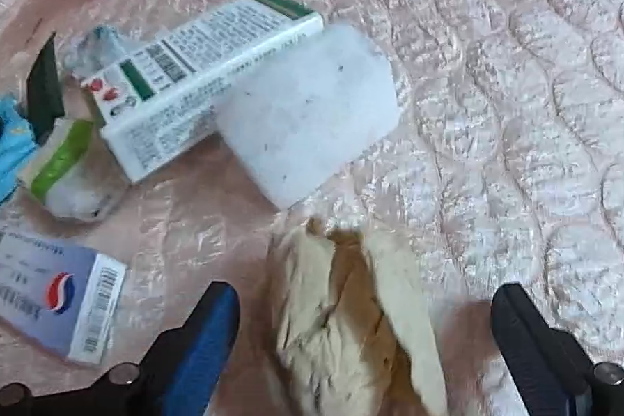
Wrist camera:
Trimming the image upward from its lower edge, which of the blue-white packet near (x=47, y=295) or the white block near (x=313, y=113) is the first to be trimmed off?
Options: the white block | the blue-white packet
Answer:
the blue-white packet
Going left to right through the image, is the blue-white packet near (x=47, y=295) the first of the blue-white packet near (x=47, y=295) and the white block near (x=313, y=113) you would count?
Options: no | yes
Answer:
yes
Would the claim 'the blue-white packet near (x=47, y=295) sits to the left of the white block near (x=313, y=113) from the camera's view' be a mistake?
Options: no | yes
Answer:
no
